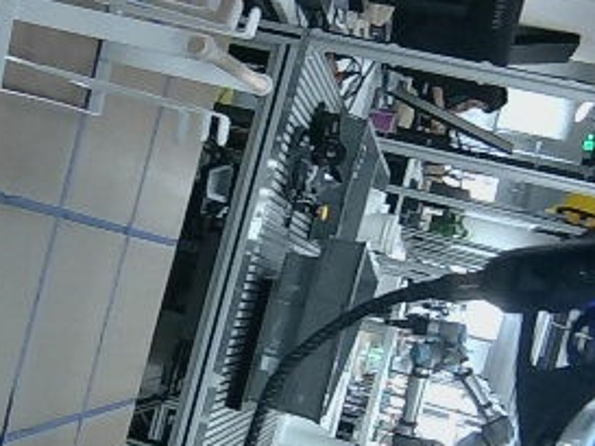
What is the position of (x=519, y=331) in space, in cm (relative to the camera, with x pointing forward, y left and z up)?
(35.6, -7.6, -3.8)

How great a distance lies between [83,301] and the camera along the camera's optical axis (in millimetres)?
1141

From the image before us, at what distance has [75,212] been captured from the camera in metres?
1.05

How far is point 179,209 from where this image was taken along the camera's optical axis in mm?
1448

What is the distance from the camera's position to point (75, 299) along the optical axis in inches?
43.88

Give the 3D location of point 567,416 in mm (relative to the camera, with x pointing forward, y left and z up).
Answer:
(337, -88, -64)

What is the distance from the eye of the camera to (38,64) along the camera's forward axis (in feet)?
2.87

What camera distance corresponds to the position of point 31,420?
1.07 metres

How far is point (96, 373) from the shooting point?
125.5 centimetres

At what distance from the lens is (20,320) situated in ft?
3.19

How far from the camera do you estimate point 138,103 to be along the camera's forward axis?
116.8cm

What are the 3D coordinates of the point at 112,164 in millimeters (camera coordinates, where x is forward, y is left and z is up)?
(1131, 208, 66)
